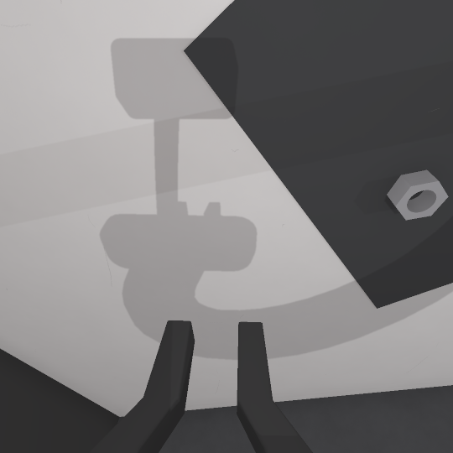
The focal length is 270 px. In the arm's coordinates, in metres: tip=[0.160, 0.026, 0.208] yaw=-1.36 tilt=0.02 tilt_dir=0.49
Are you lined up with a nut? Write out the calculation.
Nut: pixel (423, 200)
Where the gripper would land: (232, 150)
Offset right in the image ≈ 0.182 m
Offset up in the image ≈ -0.042 m
Image right, in the arm's axes = (cos(yaw), sin(yaw)) = (cos(-1.36), sin(-1.36)) = (0.209, -0.978)
Image up, in the arm's axes = (-sin(yaw), cos(yaw)) = (0.978, 0.209)
Move = offset right × image right + offset up × image up = 0.182 × (0.209, -0.978) + (-0.042) × (0.978, 0.209) = (-0.003, -0.187) m
Goal = tip + move = (0.160, 0.026) + (-0.003, -0.187) = (0.157, -0.161) m
Length of the move = √((-0.003)² + (-0.187)²) = 0.187 m
Lined up (within 0.02 m)? 0.187 ≥ 0.02, so no
